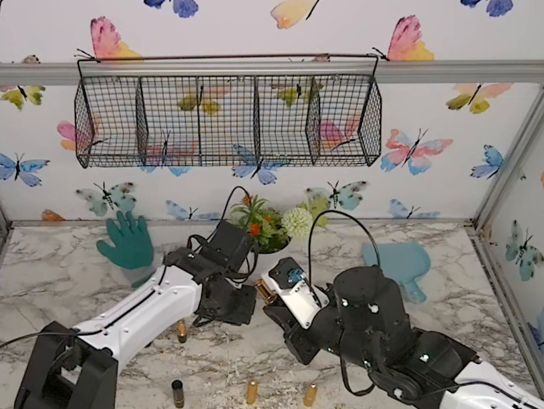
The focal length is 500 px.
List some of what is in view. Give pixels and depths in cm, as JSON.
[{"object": "black lipstick", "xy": [179, 397], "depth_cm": 90.7}]
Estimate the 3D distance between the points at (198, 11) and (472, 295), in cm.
80.8
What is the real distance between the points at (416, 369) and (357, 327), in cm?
7.5
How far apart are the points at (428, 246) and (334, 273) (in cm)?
24.5
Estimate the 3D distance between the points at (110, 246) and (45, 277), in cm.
16.2
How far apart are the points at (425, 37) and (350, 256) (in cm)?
46.9
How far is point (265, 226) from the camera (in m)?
0.973
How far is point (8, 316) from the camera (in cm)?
107.7
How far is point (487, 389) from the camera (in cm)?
50.3
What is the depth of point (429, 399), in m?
0.529
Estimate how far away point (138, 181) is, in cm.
118.3
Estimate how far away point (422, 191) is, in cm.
118.7
